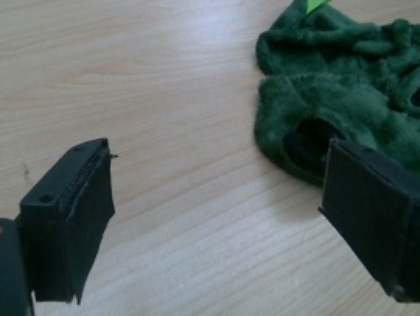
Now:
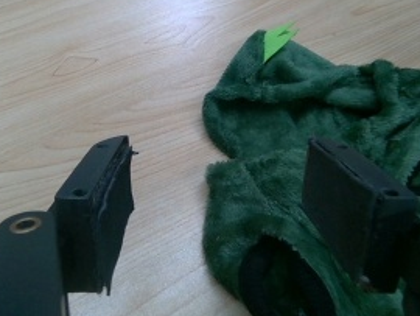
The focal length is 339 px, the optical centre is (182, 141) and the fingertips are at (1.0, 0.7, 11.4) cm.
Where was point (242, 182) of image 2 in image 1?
[287, 90]
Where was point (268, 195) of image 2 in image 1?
[305, 100]
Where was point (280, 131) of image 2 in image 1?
[315, 67]
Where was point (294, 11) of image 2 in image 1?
out of view
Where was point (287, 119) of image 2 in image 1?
[321, 59]
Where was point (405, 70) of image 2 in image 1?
[418, 26]
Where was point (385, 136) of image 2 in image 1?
[398, 73]
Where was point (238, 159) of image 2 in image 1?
[284, 75]
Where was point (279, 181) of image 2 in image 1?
[315, 90]
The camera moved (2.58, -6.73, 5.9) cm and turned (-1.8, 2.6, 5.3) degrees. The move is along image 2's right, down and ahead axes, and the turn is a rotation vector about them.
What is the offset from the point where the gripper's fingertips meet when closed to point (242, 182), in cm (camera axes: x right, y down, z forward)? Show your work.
Match in image 1: (287, 90)
Lens distortion: small
With the camera's turn undone = (287, 90) rotated by (1.8, -2.6, -5.3) degrees = (265, 71)
Shift in y = 71 - 182 = -111 px
Pixels from centre = 71 - 141 = -70 px
Depth = (focal length * move down - pixels from centre * move ahead) / shift = (339 * (-6.73) - (-70) * 5.9) / (-111) = (-2281.47 - (-413)) / (-111) = -1868.47 / (-111) = 16.8 cm
Right of the camera = (x - centre x) * depth / focal length = (242 - 182) * 16.8 / 339 = 3.0 cm
Down from the camera = (y - centre y) * depth / focal length = (182 - 141) * 16.8 / 339 = 2.0 cm
From the fingertips = (right, down, depth) - fingertips = (3.0, 2.0, 16.8) - (1.0, 0.7, 11.4) = (2.0, 1.3, 5.4) cm
If I closed now, would that point be between the fingertips? no
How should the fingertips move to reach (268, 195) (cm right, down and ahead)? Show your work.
Match in image 1: (305, 100)
Lens distortion: small
With the camera's turn undone = (305, 100) rotated by (1.8, -2.6, -5.3) degrees = (284, 79)
Shift in y = 79 - 195 = -116 px
Pixels from centre = 79 - 141 = -62 px
Depth = (focal length * move down - pixels from centre * move ahead) / shift = (339 * (-6.73) - (-62) * 5.9) / (-116) = (-2281.47 - (-365.8)) / (-116) = -1915.67 / (-116) = 16.5 cm
Right of the camera = (x - centre x) * depth / focal length = (268 - 182) * 16.5 / 339 = 4.2 cm
Down from the camera = (y - centre y) * depth / focal length = (195 - 141) * 16.5 / 339 = 2.6 cm
From the fingertips = (right, down, depth) - fingertips = (4.2, 2.6, 16.5) - (1.0, 0.7, 11.4) = (3.2, 1.9, 5.1) cm
If I closed now, would that point be between the fingertips? no
